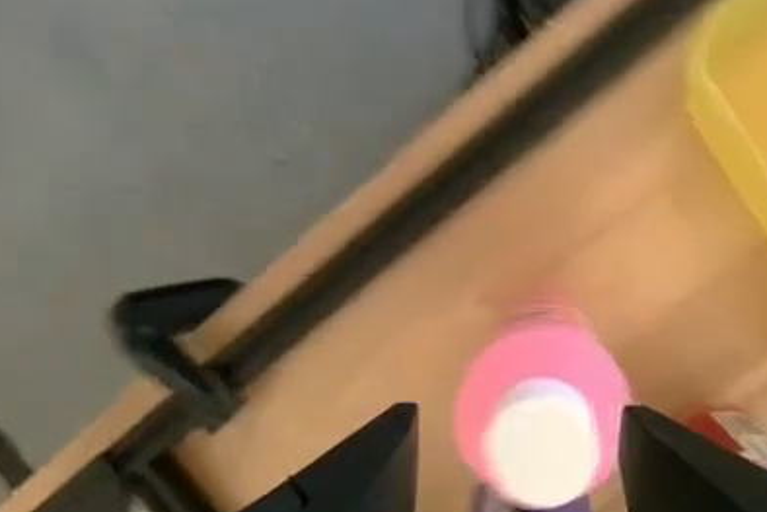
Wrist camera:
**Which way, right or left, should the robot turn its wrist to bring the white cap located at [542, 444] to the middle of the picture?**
Right

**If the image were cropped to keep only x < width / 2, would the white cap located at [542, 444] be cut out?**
Yes

